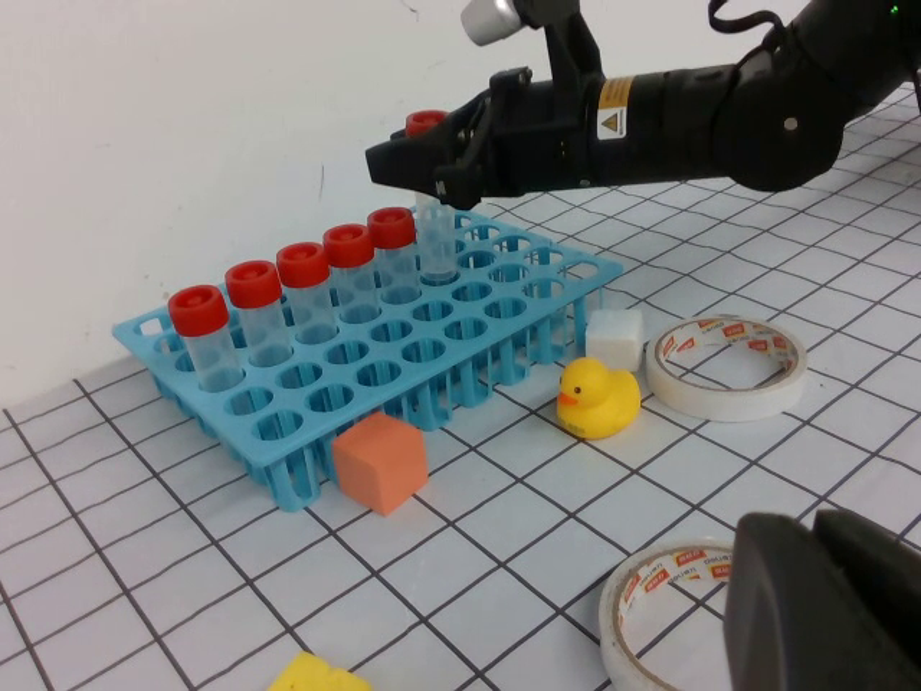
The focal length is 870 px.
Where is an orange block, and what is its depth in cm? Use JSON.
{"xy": [382, 468], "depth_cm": 43.6}
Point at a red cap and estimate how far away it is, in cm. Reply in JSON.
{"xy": [196, 308], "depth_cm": 44.7}
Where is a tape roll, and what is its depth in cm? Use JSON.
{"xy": [701, 402], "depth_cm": 49.3}
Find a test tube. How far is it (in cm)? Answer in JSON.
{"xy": [392, 226], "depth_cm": 51.3}
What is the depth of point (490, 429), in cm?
50.7
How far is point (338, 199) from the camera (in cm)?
69.6
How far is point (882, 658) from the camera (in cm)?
7.8
